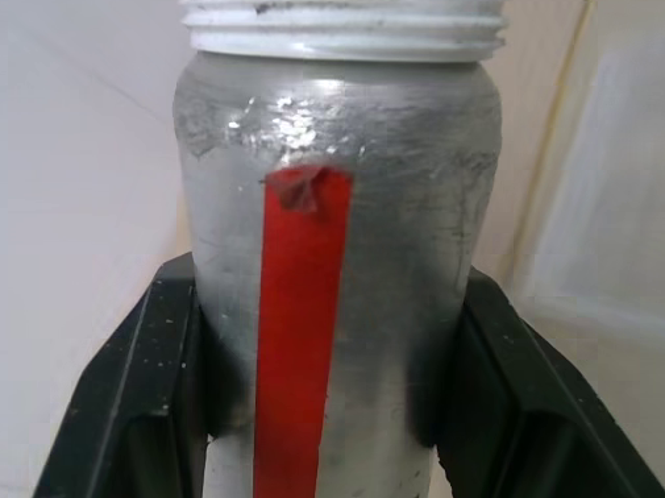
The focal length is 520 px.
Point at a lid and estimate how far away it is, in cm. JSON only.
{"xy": [306, 21], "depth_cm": 5.6}
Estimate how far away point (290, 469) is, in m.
0.07
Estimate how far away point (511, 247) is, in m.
0.22
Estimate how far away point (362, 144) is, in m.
0.06
